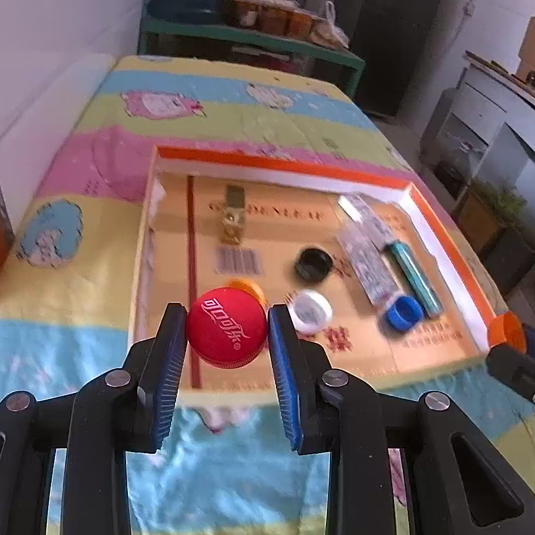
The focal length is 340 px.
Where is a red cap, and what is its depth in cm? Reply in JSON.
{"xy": [225, 321], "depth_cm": 11.6}
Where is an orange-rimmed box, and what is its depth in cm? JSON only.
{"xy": [182, 259], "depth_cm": 24.9}
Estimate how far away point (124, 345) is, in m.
0.20
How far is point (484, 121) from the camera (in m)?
1.13
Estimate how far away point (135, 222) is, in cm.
27.7
